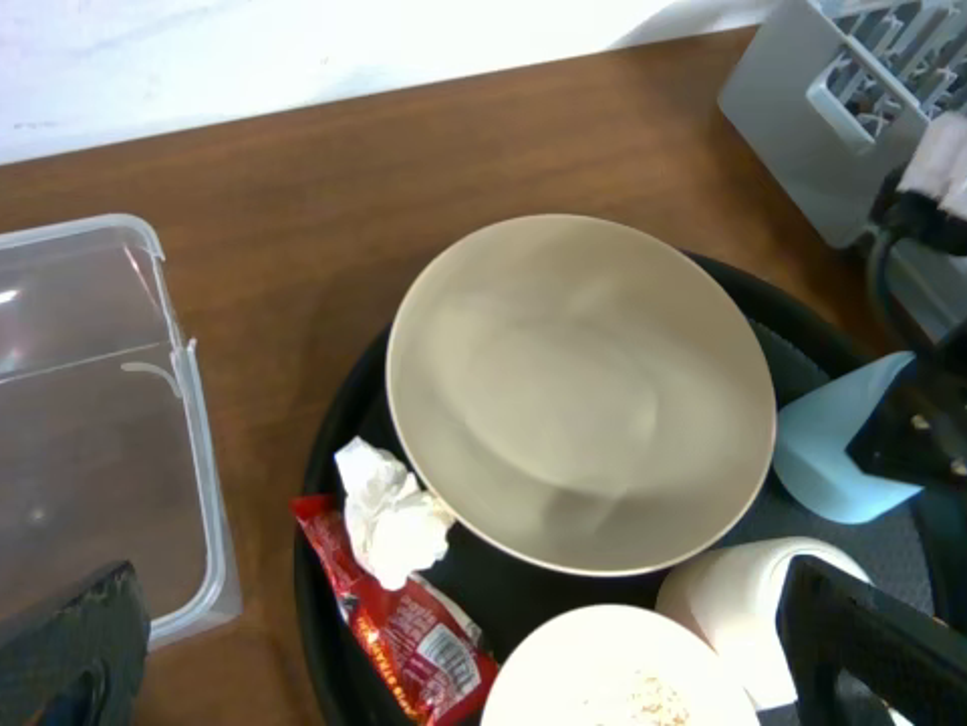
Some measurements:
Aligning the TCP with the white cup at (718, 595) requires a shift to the right.
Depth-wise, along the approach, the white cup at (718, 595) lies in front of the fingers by 14 cm.
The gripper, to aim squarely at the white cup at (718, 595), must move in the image down.
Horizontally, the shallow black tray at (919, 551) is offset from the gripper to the right.
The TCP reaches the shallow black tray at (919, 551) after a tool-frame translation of 25 cm right, 18 cm down and 21 cm forward.
